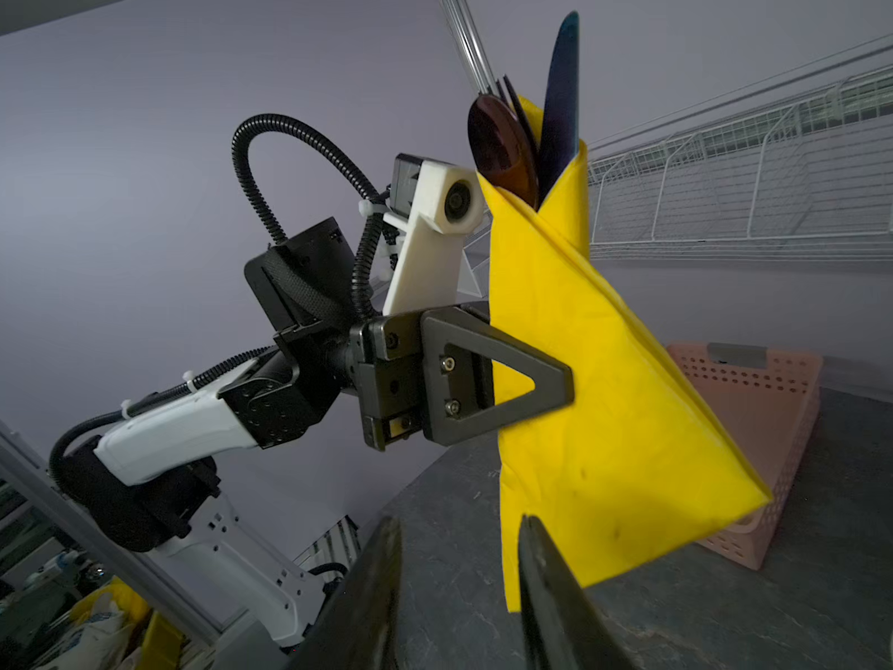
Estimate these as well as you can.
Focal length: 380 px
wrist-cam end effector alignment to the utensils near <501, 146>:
21 mm right, 78 mm up
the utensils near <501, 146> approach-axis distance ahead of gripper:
113 mm
